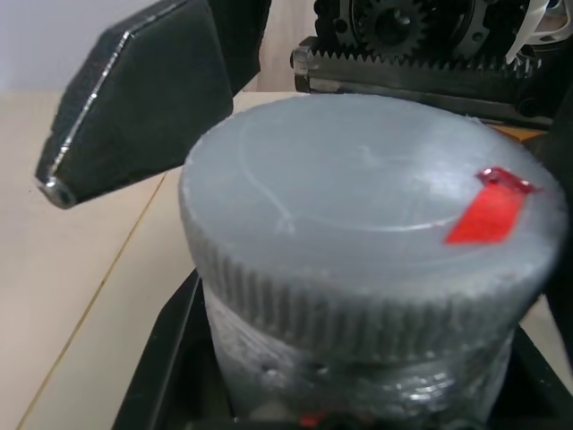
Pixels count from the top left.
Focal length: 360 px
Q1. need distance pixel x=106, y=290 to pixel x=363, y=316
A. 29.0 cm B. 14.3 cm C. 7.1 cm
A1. A

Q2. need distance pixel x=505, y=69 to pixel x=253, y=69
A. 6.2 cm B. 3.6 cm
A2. A

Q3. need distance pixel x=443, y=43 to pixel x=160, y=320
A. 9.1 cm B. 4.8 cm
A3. A

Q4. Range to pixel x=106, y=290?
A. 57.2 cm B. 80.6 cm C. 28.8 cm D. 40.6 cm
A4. C

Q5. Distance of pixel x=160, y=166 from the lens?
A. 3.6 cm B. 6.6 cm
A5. B

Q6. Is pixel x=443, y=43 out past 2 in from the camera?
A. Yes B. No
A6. A

